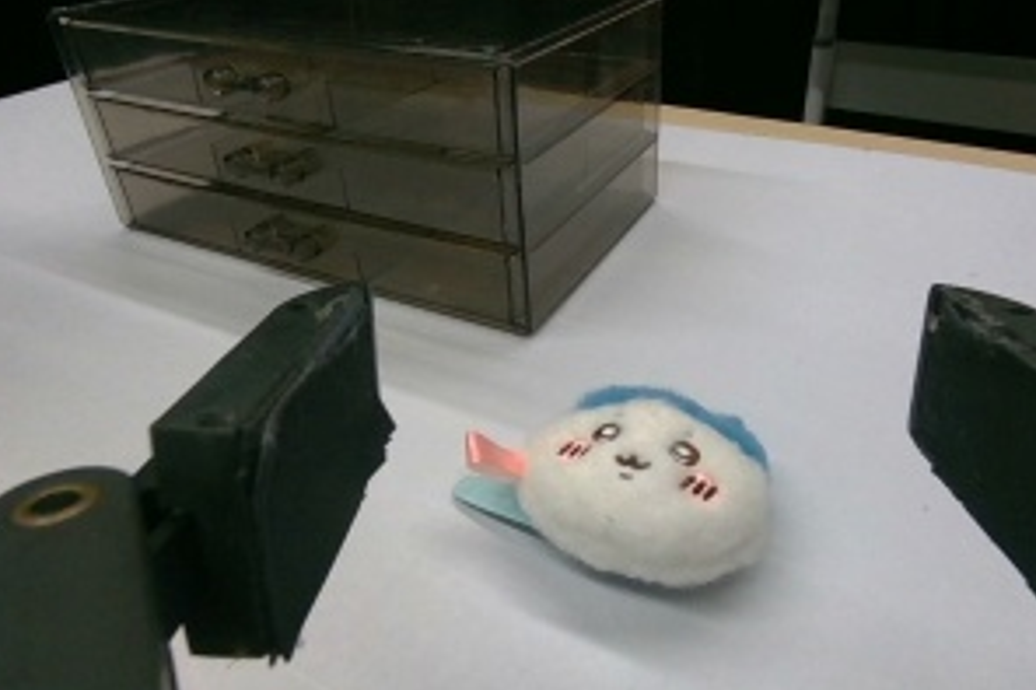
**Question:** What size is the plush toy along its longest edge?
**Answer:** About 0.077 m, I think.

**Question:** The plush toy width?
**Answer:** 0.048 m

**Question:** Tell me how far into the scene the plush toy sits, measured from the camera.
**Answer:** It's about 0.181 m away.

